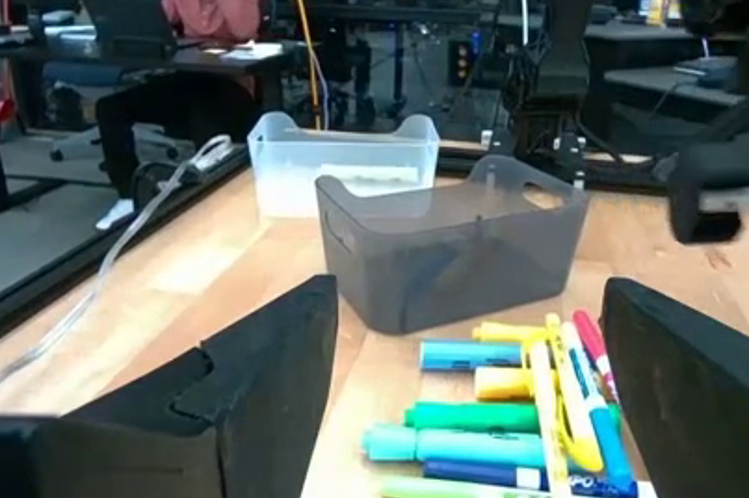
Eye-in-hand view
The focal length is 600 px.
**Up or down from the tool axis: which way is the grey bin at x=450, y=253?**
down

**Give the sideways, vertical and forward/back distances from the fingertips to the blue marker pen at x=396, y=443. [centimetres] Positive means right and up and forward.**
[-2.1, -17.3, +15.4]

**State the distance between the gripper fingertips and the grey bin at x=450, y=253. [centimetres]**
31.0

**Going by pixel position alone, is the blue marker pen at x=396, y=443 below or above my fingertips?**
below

